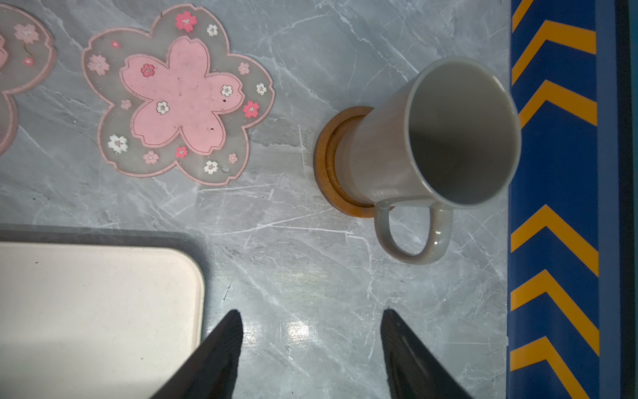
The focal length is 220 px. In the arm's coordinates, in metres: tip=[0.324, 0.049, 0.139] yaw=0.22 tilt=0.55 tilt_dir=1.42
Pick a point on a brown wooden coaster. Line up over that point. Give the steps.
Brown wooden coaster: at (342, 123)
Where the gripper would land: (280, 254)
Error right in the image: about 0.060 m
Error up in the image: about 0.122 m
Image right, in the arm's axes = (cos(yaw), sin(yaw)) = (cos(0.22), sin(0.22)) = (0.976, 0.218)
Image up, in the arm's axes = (-sin(yaw), cos(yaw)) = (-0.218, 0.976)
Move = error right * image right + error up * image up = 0.060 * (0.976, 0.218) + 0.122 * (-0.218, 0.976) = (0.032, 0.132) m
Goal = tip + move = (0.324, 0.049) + (0.032, 0.132) = (0.356, 0.181) m
Length of the move = sqrt(0.032^2 + 0.132^2) = 0.136 m
Lined up to begin with (within 0.02 m)? 0.136 >= 0.02, so no
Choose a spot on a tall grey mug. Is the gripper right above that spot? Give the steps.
Tall grey mug: at (444, 158)
Where the gripper would land: (280, 254)
Error right in the image: about 0.127 m
Error up in the image: about 0.080 m
Image right, in the arm's axes = (cos(yaw), sin(yaw)) = (cos(0.22), sin(0.22)) = (0.976, 0.218)
Image up, in the arm's axes = (-sin(yaw), cos(yaw)) = (-0.218, 0.976)
Move = error right * image right + error up * image up = 0.127 * (0.976, 0.218) + 0.080 * (-0.218, 0.976) = (0.107, 0.106) m
Goal = tip + move = (0.324, 0.049) + (0.107, 0.106) = (0.431, 0.155) m
Length of the move = sqrt(0.107^2 + 0.106^2) = 0.151 m
Lined up (within 0.02 m)? 0.151 >= 0.02, so no
